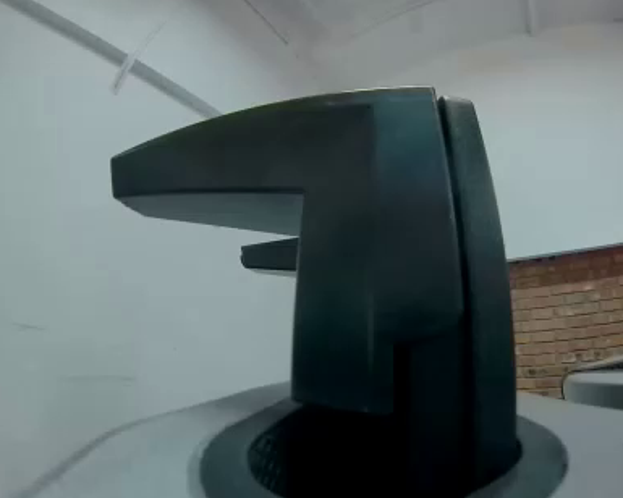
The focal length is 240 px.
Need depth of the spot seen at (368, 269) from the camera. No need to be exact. 0.07 m
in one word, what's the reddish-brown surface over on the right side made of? brick
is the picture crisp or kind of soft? a bit soft and hazy
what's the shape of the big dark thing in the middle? it's like an upside-down l, with an arm sticking out to the left at the top.
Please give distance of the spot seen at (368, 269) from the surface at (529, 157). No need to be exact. 1.53 m
